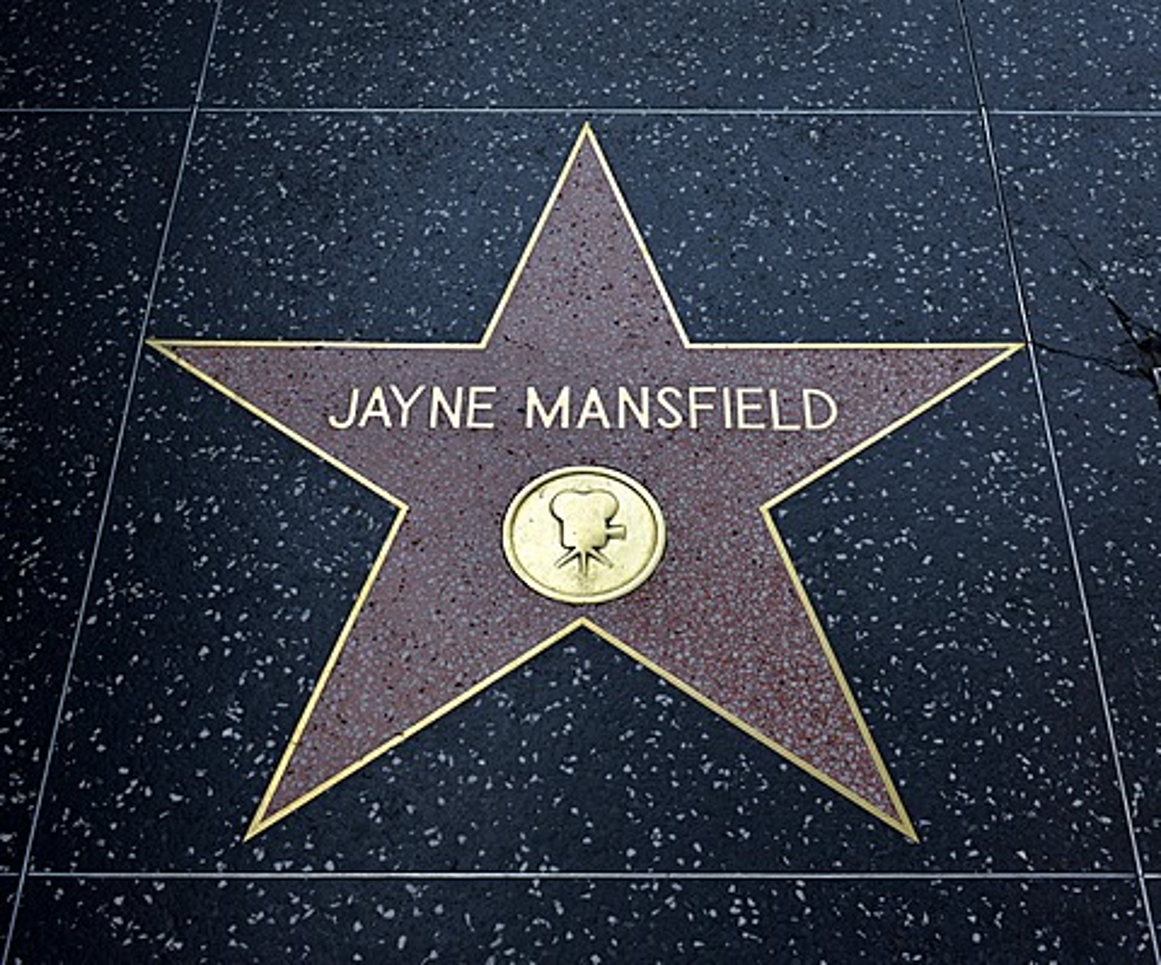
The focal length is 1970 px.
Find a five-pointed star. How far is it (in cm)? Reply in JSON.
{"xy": [497, 453], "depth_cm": 202.4}
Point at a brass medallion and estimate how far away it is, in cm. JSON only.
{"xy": [584, 535], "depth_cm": 197.6}
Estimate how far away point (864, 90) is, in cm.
231.2
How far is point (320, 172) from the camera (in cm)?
224.4
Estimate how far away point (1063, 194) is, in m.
2.223
